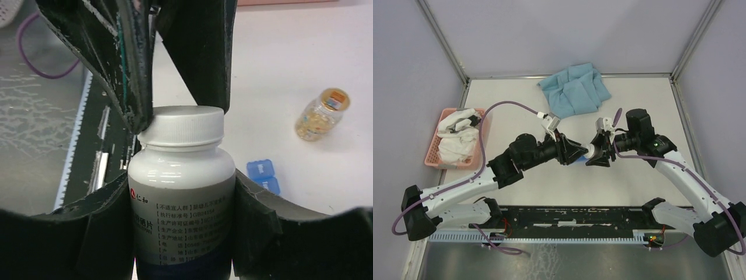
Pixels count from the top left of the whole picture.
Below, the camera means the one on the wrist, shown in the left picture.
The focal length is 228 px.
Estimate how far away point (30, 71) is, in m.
0.516
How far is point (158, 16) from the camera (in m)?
0.130
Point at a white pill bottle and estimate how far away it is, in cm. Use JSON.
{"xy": [181, 198], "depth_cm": 8.7}
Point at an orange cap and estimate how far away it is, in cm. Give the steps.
Location: (335, 99)
Edges: (321, 99), (349, 99)
Size in pixels = 349 − 321 = 28 px
Real size ≈ 3.6 cm
Distance = focal length × real size ÷ size in pixels = 228 × 3.6 ÷ 28 = 29.3 cm
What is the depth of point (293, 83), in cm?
43.3
